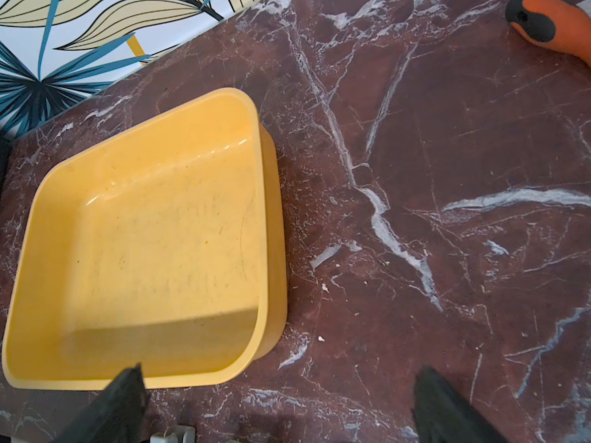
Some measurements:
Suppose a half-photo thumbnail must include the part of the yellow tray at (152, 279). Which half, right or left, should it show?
Left.
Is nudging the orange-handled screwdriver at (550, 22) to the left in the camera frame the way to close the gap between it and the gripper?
Yes.
